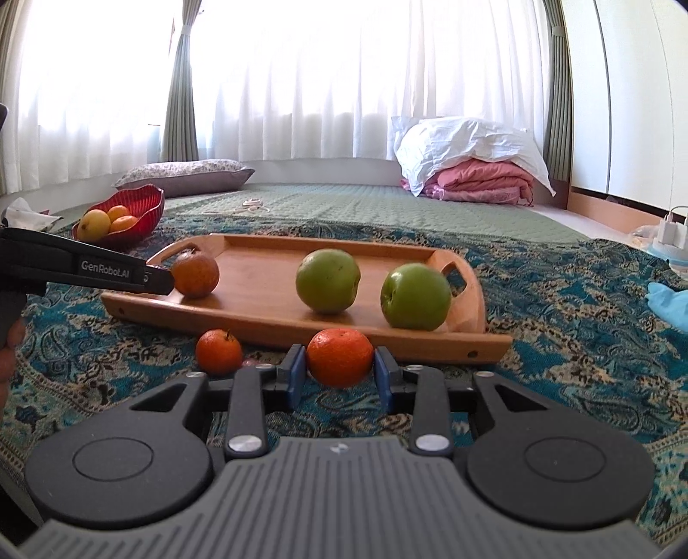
(1) From where the camera sits, does the spot at (380,80) lie nearer than the spot at (119,395)?
Solution: nope
(2) Compare the depth of the spot at (370,413) and the tangerine seen at (339,357). Which is farther? Use a full sentence.
Solution: Between the spot at (370,413) and the tangerine seen at (339,357), the object deeper in the scene is the spot at (370,413).
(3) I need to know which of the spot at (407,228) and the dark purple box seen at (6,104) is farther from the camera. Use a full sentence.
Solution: I don't see the dark purple box anywhere in the frame.
(4) Would you say the spot at (525,306) is behind the spot at (143,116), depth-wise, from the camera's view?
Solution: nope
